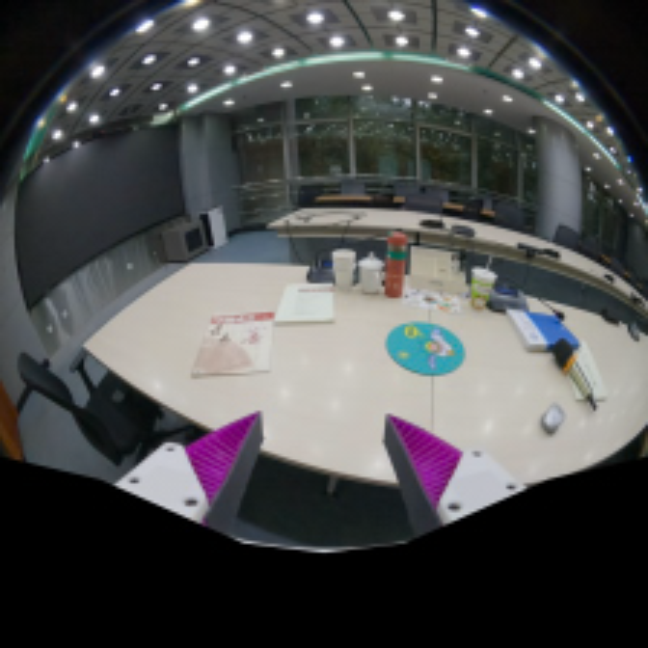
Estimate how far from the lens the white sheet at column 308, row 302 is. Use millimetres. Leave out the unit. 850
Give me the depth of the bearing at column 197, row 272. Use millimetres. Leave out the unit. not found
How far does the camera sit from the pink-red booklet? Use millimetres. Leave out the unit. 671
What's the camera's distance to the large pale oval table at column 319, row 391? Use millimetres. Leave out the unit. 538
